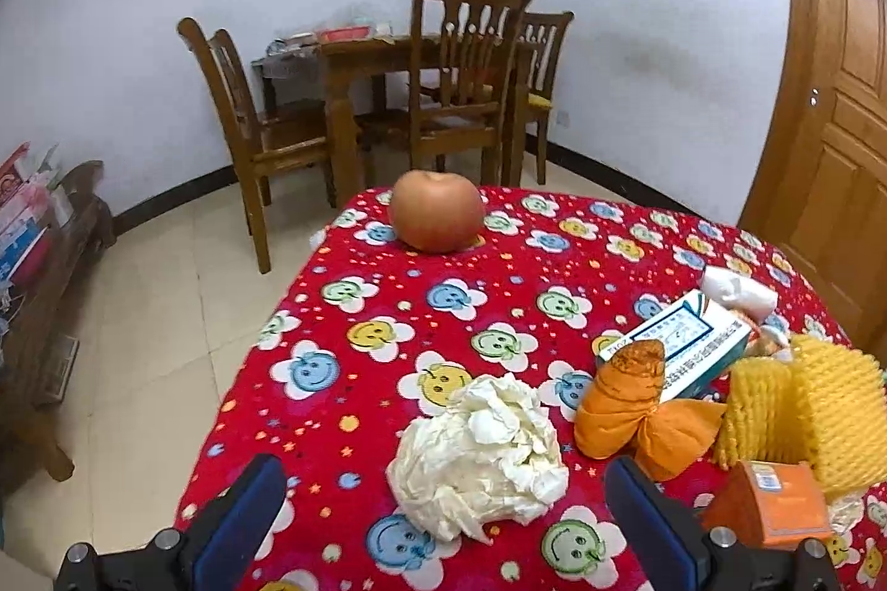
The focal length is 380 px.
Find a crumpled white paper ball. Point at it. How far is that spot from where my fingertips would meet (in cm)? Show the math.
Where the fingertips would meet: pixel (446, 446), depth ≈ 13.1 cm
Crumpled white paper ball: pixel (482, 453), depth ≈ 13.0 cm
Forward = object depth - fingertip depth = 13.0 - 13.1 = -0.1 cm
Right of the fingertips ≈ 1.3 cm
Down from the fingertips ≈ 0.2 cm
Total distance = √(forward² + right² + down²) = √((-0.1)² + 1.3² + 0.2²) = 1.3 cm
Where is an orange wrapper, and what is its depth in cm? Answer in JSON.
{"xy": [631, 415], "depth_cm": 15.3}
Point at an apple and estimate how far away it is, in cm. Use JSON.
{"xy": [436, 211], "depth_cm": 26.7}
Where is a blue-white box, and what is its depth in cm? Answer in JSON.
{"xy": [687, 341], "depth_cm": 18.0}
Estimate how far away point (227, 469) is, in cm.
15.6
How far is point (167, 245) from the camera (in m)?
1.458
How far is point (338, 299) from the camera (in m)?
0.247
